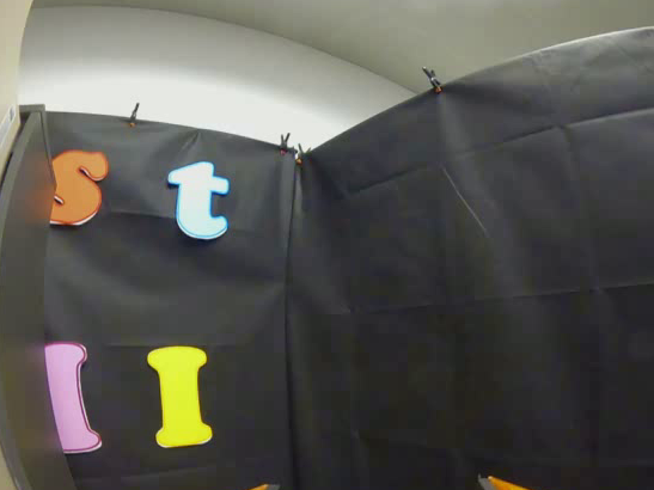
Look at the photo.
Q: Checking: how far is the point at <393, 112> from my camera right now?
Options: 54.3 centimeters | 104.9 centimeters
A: 104.9 centimeters
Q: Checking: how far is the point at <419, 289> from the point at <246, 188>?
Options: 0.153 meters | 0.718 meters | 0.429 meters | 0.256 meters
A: 0.718 meters
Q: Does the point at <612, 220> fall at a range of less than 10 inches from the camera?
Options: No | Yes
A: No
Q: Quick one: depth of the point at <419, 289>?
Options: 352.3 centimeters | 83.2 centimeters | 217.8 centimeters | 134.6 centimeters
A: 83.2 centimeters
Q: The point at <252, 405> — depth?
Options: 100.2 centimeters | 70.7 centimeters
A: 100.2 centimeters
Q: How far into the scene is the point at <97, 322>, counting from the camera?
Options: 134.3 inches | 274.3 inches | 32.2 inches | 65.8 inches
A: 32.2 inches
